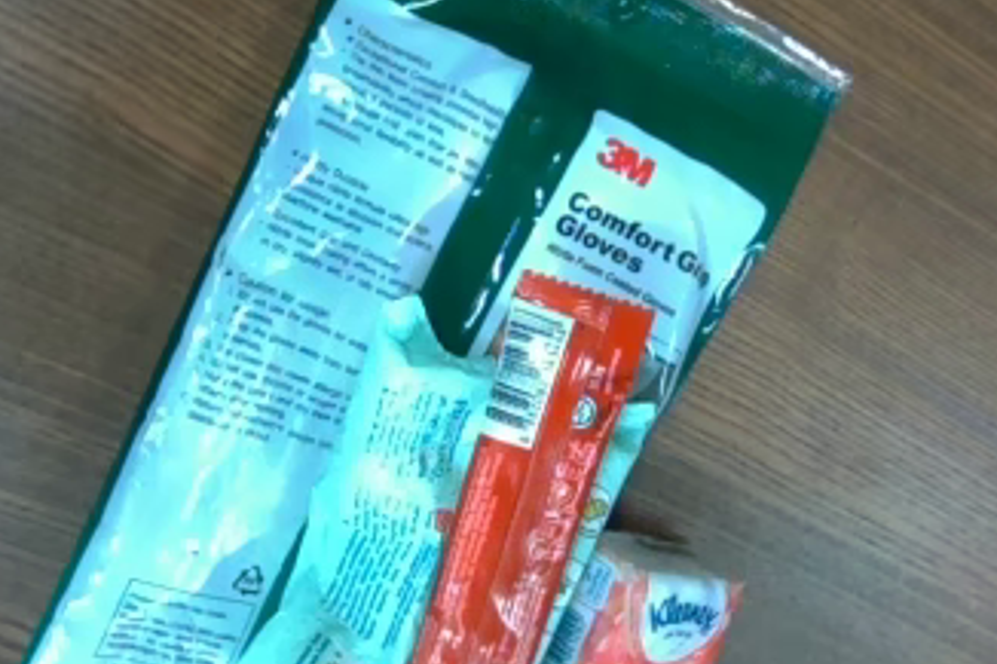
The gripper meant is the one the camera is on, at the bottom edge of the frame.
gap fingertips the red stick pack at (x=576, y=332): 13.7 cm
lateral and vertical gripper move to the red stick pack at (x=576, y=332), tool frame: right by 1.5 cm, down by 3.9 cm
